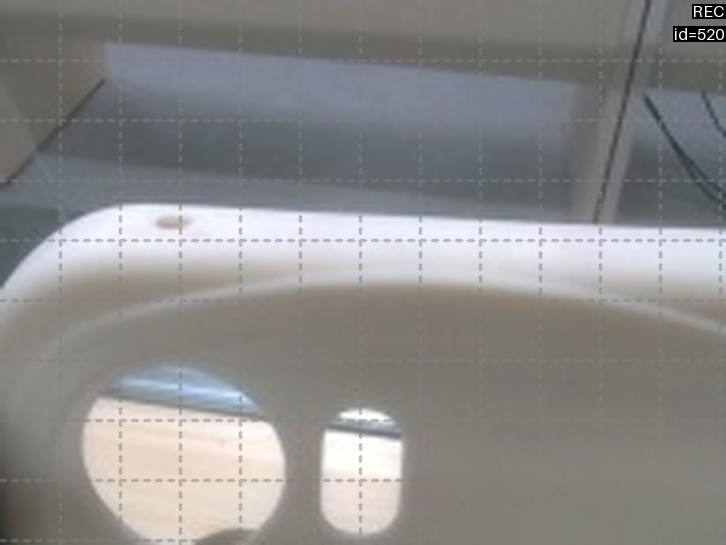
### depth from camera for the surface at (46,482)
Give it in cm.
7.8cm.

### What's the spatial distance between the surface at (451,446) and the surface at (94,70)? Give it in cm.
214.8cm.

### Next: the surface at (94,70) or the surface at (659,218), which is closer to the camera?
The surface at (659,218).

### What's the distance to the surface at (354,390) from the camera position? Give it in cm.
7.2cm.

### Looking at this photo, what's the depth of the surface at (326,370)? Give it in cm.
7.1cm.

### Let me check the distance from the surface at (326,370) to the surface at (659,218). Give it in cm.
177.8cm.

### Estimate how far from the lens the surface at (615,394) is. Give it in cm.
7.1cm.

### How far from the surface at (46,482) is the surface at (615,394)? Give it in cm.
5.1cm.

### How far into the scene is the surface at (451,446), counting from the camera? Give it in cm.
7.3cm.

